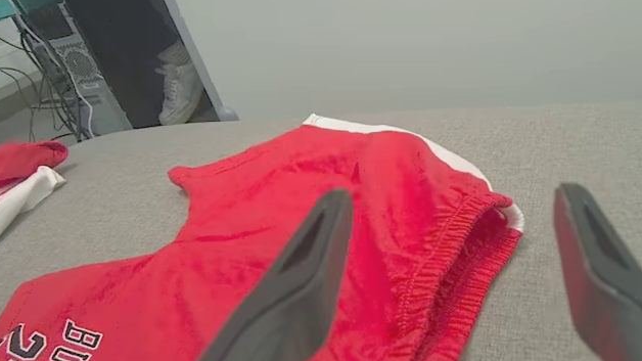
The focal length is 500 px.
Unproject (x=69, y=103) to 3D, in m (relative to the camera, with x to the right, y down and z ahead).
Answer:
(-0.581, -0.188, 1.342)

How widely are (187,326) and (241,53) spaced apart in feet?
2.223

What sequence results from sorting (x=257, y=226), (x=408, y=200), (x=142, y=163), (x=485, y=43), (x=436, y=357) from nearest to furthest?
(x=436, y=357) → (x=408, y=200) → (x=257, y=226) → (x=142, y=163) → (x=485, y=43)

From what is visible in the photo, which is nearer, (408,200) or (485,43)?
(408,200)

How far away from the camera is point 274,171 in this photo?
0.413m

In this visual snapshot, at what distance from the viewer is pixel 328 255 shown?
0.089 metres

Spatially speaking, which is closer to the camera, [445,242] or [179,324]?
[445,242]

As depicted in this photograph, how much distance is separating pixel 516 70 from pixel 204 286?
536 mm

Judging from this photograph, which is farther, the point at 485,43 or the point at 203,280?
the point at 485,43

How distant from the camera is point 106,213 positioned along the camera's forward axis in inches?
18.40

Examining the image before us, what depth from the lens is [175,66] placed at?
53.26 inches

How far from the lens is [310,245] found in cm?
9.1

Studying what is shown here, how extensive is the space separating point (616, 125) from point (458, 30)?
39.0cm

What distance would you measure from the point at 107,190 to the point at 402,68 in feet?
1.441

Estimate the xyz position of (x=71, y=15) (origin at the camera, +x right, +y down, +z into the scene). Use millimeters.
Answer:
(-550, -373, 1245)

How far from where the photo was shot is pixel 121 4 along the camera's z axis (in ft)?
4.107

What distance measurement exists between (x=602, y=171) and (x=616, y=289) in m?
0.265

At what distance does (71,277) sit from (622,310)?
1.146 feet

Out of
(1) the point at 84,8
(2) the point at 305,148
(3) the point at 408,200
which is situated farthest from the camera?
(1) the point at 84,8

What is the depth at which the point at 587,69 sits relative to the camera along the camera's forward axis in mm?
627

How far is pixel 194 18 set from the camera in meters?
0.907

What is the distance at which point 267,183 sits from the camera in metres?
0.400

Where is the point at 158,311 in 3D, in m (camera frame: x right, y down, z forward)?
(-0.086, 0.070, 0.317)
